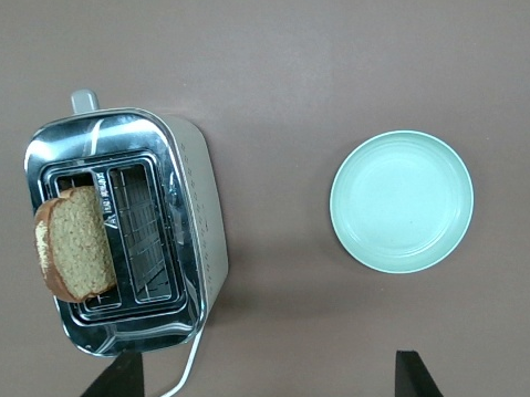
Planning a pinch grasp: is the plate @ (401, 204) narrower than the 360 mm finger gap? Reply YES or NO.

YES

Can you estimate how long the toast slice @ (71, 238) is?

104 mm

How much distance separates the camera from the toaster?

414 mm

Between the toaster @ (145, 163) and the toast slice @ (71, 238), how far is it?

98 mm

